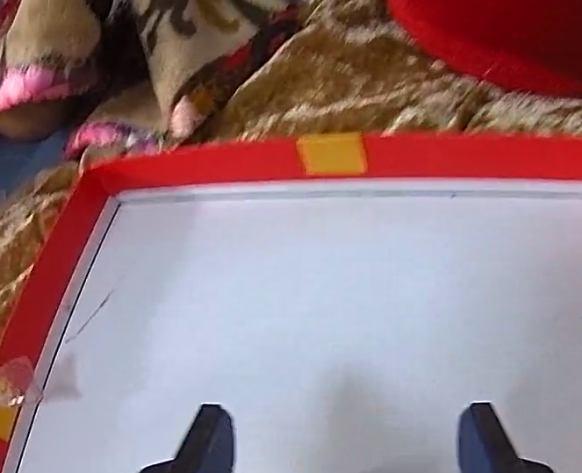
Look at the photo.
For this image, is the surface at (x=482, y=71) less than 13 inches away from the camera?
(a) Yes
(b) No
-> (a) Yes
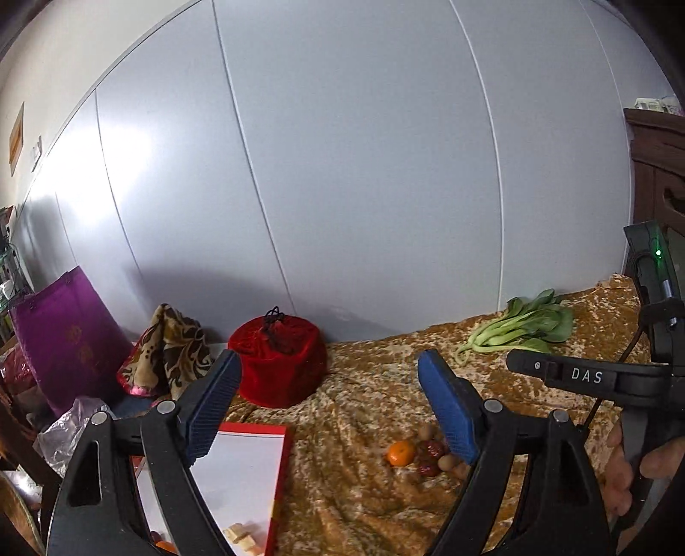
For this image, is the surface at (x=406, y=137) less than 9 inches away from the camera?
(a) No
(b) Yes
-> (a) No
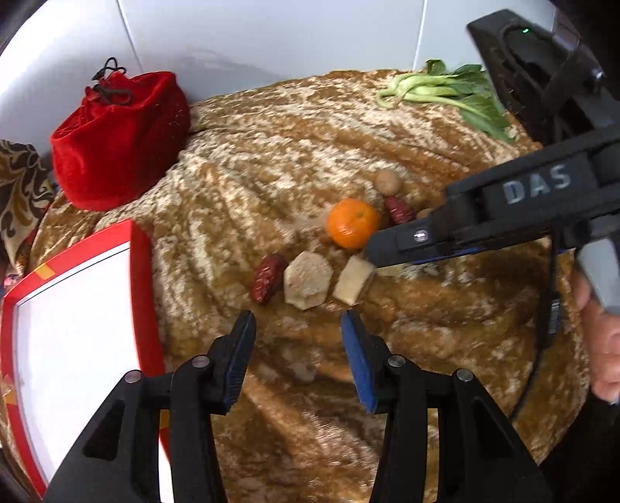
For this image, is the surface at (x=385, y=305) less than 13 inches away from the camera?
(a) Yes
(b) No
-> (a) Yes
